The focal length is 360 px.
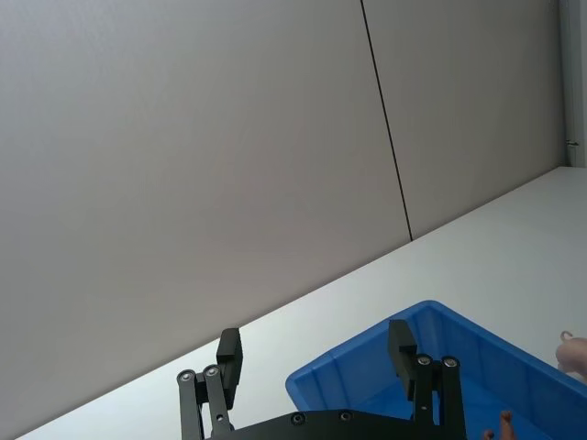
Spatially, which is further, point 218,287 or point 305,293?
point 305,293

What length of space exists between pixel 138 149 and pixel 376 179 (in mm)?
376

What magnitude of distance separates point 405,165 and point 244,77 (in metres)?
0.317

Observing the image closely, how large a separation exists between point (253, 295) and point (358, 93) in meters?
0.362

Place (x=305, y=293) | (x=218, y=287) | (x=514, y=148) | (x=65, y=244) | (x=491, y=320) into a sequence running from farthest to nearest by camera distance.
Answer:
(x=514, y=148) → (x=305, y=293) → (x=218, y=287) → (x=65, y=244) → (x=491, y=320)

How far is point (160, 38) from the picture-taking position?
45.6cm

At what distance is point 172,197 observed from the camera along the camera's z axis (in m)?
0.495

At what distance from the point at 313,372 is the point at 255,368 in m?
0.154

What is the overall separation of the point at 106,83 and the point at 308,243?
362 millimetres

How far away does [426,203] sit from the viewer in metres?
0.674

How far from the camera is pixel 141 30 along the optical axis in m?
0.447

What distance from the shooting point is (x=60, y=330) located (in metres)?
0.470

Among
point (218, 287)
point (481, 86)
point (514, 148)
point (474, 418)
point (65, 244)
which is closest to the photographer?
point (474, 418)

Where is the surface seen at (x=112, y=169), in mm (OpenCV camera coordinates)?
(-234, -58, 461)

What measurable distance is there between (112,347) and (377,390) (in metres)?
0.364

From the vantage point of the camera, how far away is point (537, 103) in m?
0.725

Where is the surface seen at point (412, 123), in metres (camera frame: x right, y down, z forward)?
(0.204, -0.159, 0.626)

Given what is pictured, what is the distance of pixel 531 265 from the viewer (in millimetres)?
497

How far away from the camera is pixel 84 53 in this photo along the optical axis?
42.8 centimetres

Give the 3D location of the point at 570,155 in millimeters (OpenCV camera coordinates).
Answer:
(591, -127, 766)

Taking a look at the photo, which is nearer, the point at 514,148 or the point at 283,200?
the point at 283,200

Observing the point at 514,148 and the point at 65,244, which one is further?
the point at 514,148

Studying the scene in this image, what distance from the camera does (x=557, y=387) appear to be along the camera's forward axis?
10.16 inches
